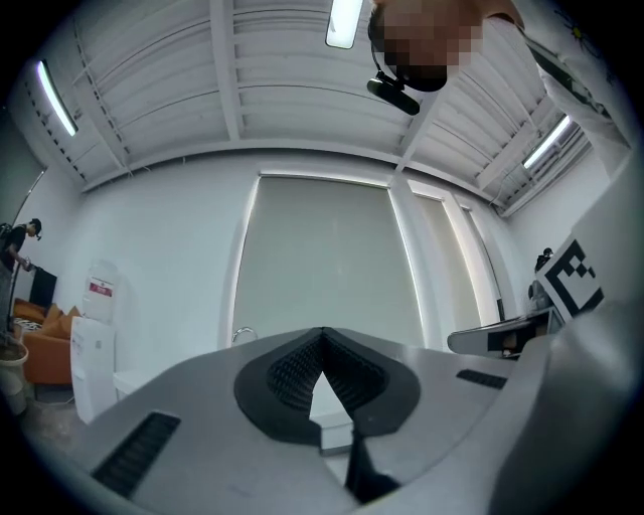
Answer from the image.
[request] Report the point-to-point distance between the big blind seen at (323, 251) and pixel (384, 328). Tell me briefly.
[reply] I get 799 mm.
[request] Which one is more in the foreground, the big blind seen at (323, 251) or pixel (373, 166)? Tell me briefly.
[reply] The big blind seen at (323, 251) is the nearer one.
[request] Depth estimate for pixel (197, 204), please. Tell me briefly.
[reply] 1080 mm.
[request] Pixel (425, 320) is how far from the camera? Tell me briefly.
[reply] It's about 1115 mm away.
